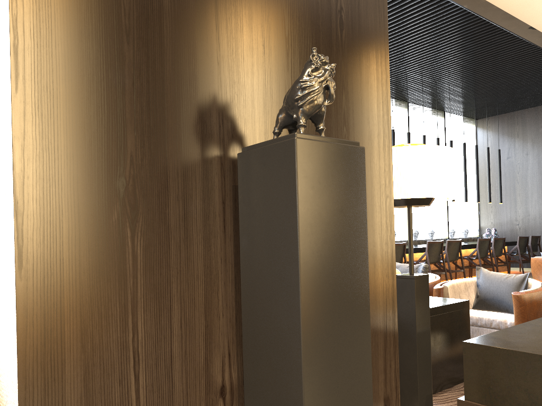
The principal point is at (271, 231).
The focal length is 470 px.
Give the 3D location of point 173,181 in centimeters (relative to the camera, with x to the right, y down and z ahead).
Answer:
(-25, -13, 119)

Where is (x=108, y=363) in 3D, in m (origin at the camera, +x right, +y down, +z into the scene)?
(-0.38, 0.31, 1.08)

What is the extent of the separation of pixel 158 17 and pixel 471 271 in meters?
9.29

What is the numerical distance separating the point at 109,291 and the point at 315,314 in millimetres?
482

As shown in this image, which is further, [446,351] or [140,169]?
[446,351]

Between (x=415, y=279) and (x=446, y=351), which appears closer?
(x=415, y=279)

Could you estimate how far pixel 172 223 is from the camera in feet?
3.90

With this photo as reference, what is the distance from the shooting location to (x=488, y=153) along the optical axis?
10.6 meters

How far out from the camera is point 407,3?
6.10 m

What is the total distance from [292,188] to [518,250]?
9.94 meters

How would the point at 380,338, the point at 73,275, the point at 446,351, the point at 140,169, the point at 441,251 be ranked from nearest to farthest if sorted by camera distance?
the point at 73,275 < the point at 140,169 < the point at 380,338 < the point at 446,351 < the point at 441,251

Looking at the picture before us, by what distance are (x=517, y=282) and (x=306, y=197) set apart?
302cm

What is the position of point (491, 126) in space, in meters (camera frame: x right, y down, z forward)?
(5.77, -2.72, 12.23)

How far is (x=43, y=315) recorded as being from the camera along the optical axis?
1.00 metres

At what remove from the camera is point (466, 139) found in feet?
40.5

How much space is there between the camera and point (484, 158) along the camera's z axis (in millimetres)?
12398

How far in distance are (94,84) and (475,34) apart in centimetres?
743

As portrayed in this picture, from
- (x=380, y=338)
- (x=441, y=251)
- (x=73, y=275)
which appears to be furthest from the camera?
(x=441, y=251)

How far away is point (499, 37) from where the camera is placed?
23.7 feet

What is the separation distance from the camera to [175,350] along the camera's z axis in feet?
3.89

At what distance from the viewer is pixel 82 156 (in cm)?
106

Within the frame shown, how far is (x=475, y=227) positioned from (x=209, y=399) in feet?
41.4

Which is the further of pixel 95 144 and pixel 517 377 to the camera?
pixel 517 377
